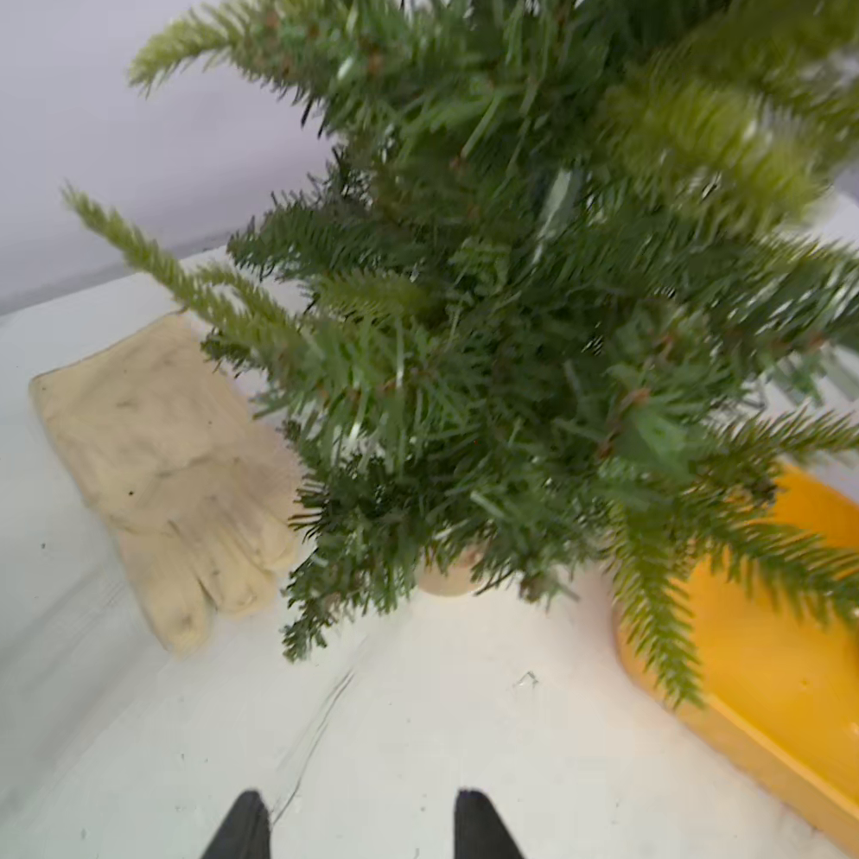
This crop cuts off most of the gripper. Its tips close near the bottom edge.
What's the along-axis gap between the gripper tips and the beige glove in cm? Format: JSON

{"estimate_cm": 32.5}

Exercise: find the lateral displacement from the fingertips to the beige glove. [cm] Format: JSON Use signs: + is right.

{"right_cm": -14.3}

